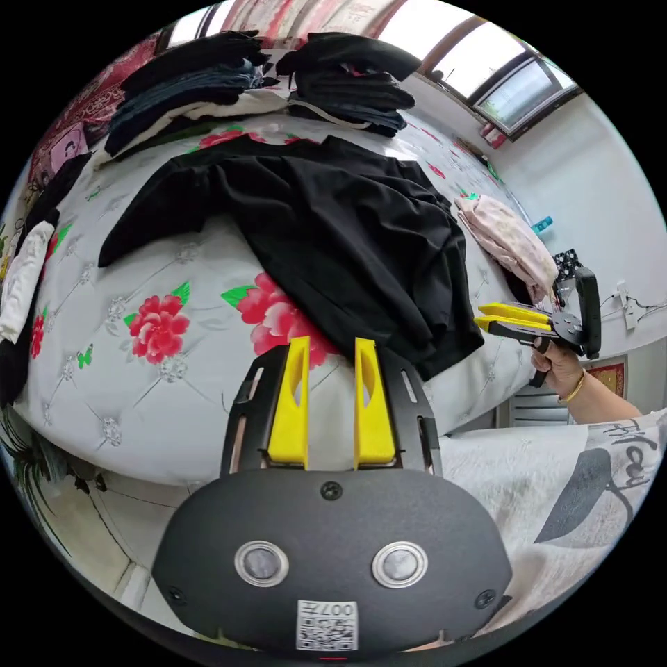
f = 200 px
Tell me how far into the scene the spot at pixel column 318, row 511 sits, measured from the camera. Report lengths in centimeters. 4.1 centimeters
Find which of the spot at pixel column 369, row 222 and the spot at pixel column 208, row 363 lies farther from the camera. the spot at pixel column 369, row 222
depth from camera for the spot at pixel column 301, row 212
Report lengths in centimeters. 21.7 centimeters
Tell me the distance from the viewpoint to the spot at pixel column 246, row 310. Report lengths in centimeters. 19.6 centimeters
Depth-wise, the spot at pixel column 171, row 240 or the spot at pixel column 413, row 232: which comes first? the spot at pixel column 171, row 240
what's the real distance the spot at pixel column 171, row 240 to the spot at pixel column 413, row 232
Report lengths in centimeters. 33.2 centimeters
